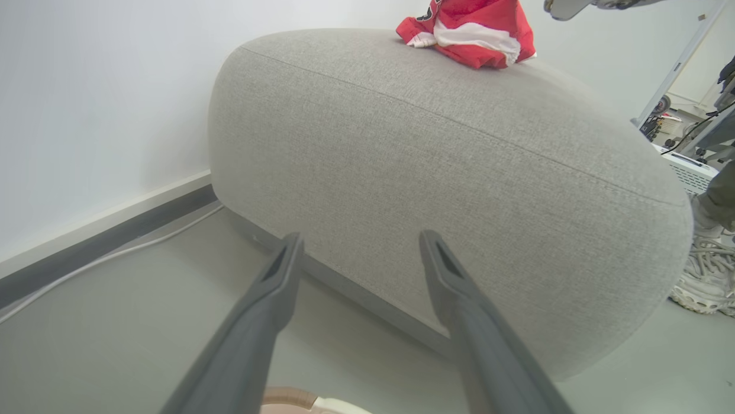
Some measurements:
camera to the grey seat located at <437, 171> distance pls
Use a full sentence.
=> The grey seat located at <437, 171> appears at a camera distance of 10.2 inches.
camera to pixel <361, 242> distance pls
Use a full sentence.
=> Pixel <361, 242> appears at a camera distance of 12.6 inches.
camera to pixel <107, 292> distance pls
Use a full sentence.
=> Pixel <107, 292> appears at a camera distance of 15.2 inches.
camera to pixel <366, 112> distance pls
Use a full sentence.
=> Pixel <366, 112> appears at a camera distance of 11.0 inches.
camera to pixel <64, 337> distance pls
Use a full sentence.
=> Pixel <64, 337> appears at a camera distance of 12.8 inches.
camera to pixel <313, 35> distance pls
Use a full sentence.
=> Pixel <313, 35> appears at a camera distance of 14.0 inches.
